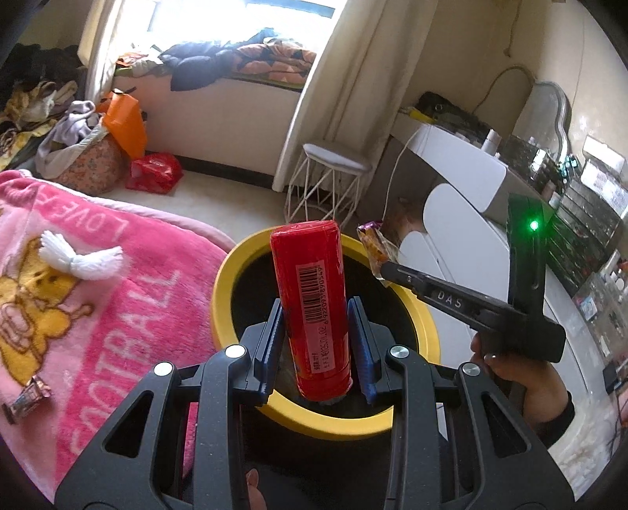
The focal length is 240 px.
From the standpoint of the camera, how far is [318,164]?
1.096 m

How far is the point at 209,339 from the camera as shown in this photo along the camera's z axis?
0.212m

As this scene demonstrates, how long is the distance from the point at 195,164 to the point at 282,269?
1.589m

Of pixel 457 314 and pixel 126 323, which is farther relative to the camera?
pixel 126 323

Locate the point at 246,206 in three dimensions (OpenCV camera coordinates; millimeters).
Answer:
(-374, -244, 1300)

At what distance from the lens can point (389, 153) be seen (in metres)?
1.249

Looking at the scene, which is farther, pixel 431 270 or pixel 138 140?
pixel 138 140

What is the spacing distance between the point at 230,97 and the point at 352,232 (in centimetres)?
107.1

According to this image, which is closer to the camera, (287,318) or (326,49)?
(287,318)

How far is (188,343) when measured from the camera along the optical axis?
0.196 m

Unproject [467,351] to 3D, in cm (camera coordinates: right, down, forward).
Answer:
(33.7, 22.2, 41.7)

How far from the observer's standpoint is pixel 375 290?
1.148 feet

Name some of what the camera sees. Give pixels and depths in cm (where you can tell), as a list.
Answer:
- yellow-rimmed black round bin (226, 283): 21.8 cm
- pink cartoon blanket (130, 298): 19.9 cm
- white tissue wad (81, 261)
- small foil wrapper (26, 398)

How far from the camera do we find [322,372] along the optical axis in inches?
4.24

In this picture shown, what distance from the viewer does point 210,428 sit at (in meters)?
0.044

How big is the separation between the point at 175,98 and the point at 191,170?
507 millimetres

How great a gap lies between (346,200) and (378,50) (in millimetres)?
849

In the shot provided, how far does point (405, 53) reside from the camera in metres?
0.875
